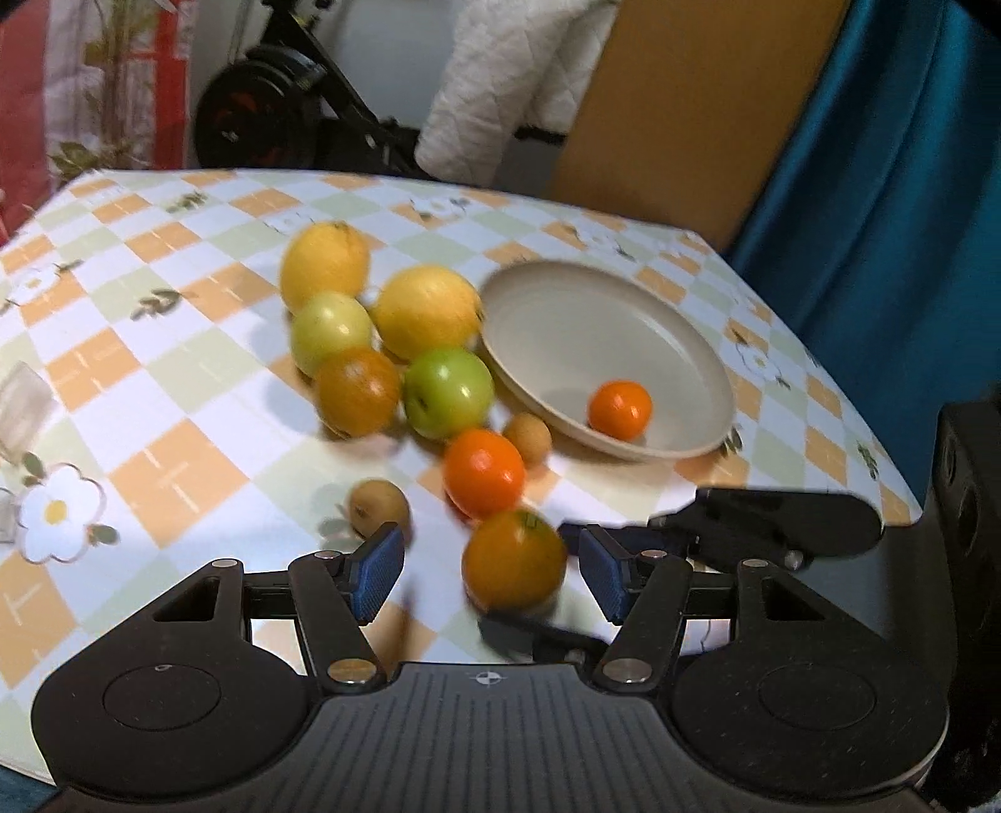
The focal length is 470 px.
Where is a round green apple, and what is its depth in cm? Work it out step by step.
Position in the image: (446, 385)
Endpoints: (404, 407), (490, 375)
Span in pixels = √((490 − 404)² + (407 − 375)²) = 92 px
Physical span ≈ 4.5 cm
Depth = focal length × physical span ÷ span in pixels = 470 × 4.5 ÷ 92 = 23.0 cm
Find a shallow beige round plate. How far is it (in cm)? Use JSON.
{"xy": [564, 328], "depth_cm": 33.0}
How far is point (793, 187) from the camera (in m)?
0.534
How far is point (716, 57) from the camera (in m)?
0.455
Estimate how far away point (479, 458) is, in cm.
20.2
